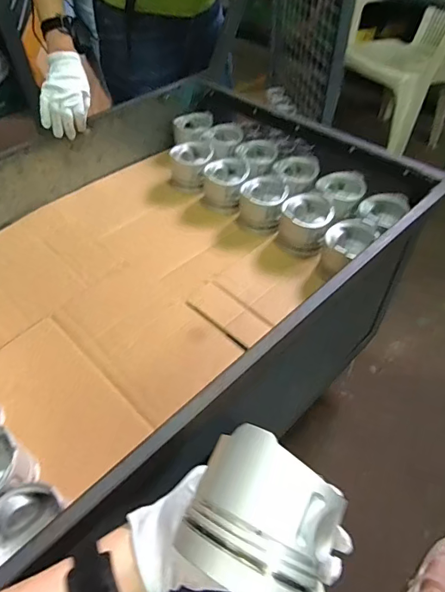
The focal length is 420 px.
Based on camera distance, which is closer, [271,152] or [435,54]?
[271,152]

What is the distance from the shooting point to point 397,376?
4.318ft

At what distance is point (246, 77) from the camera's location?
218.8cm

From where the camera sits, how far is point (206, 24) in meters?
1.100

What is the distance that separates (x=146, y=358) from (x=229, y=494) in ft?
1.435

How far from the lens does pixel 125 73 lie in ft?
3.530

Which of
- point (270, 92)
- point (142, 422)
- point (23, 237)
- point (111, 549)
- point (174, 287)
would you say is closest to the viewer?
point (111, 549)

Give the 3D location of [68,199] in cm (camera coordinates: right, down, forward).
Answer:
(-37.5, -23.7, 102.9)

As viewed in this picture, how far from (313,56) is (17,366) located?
1.568 metres

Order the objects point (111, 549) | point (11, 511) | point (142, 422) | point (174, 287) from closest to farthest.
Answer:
1. point (111, 549)
2. point (11, 511)
3. point (142, 422)
4. point (174, 287)

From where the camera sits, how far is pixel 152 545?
0.338 meters

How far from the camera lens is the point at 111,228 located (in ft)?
3.114

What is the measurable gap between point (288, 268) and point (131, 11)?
707 mm

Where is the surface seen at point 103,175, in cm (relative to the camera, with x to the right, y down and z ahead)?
(-30.6, -31.2, 108.8)

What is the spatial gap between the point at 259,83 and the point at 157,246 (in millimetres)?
1650

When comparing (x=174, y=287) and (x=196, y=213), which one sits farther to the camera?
(x=196, y=213)

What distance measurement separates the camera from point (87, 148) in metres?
1.024

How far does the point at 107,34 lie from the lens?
3.379 feet

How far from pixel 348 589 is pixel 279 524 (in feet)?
3.357

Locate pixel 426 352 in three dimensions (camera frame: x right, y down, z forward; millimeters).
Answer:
(662, 185, 1371)

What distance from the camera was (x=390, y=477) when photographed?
123.4 centimetres

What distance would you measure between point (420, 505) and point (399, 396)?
302mm

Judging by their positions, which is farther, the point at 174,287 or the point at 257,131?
the point at 257,131
